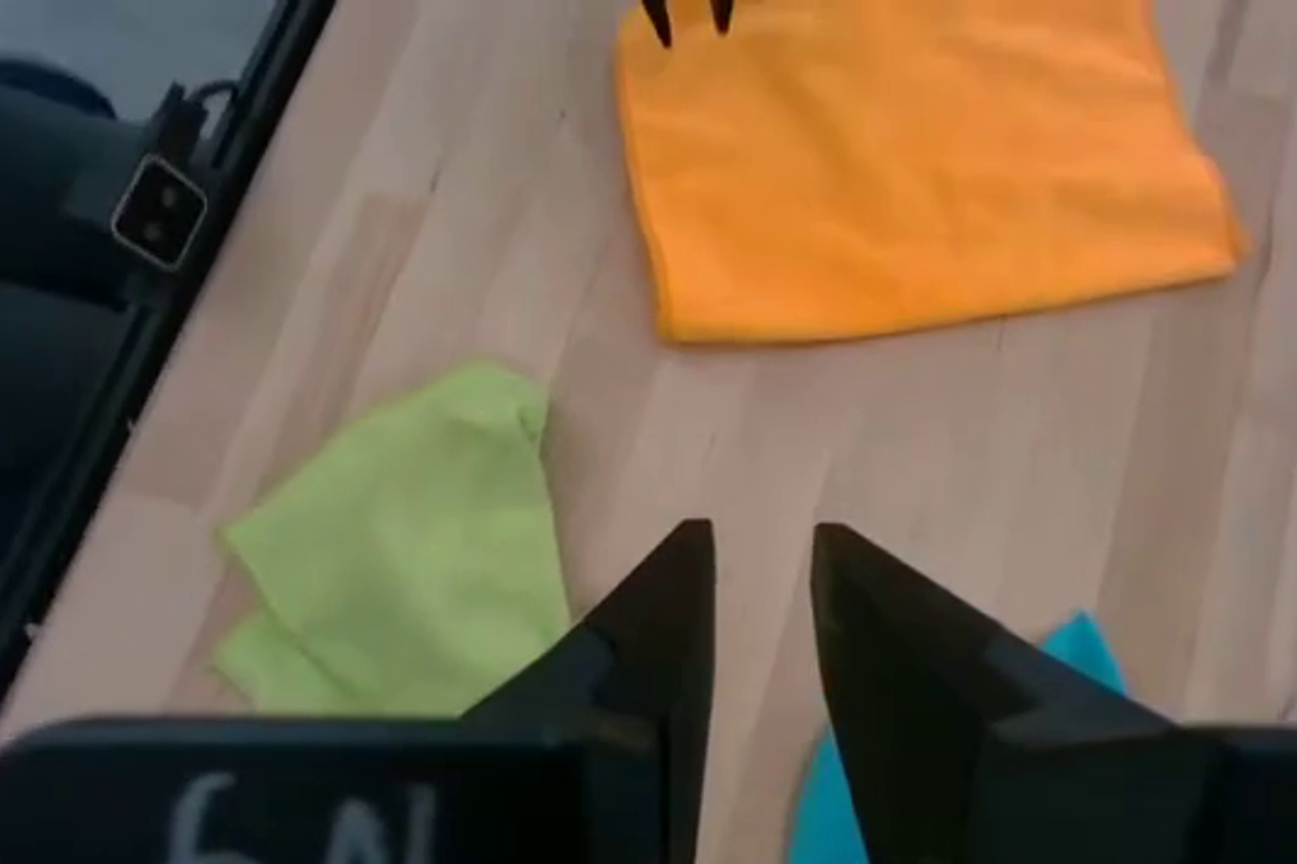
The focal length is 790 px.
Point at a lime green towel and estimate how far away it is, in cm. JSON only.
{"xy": [395, 548], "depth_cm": 32.6}
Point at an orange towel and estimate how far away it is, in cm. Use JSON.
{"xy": [921, 166], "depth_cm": 41.2}
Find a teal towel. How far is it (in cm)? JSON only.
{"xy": [828, 801], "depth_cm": 35.0}
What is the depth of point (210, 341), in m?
0.392
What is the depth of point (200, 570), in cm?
37.0
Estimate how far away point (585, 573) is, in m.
0.372
